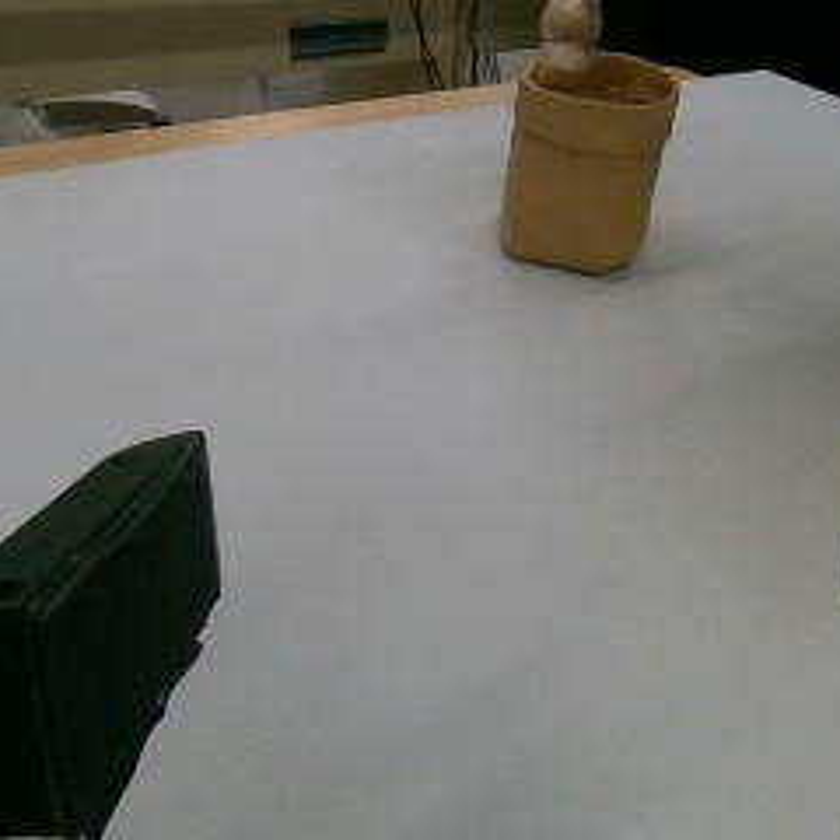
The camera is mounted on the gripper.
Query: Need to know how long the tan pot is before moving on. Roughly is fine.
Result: 4 in
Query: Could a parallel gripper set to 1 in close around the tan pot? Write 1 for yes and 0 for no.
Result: 0
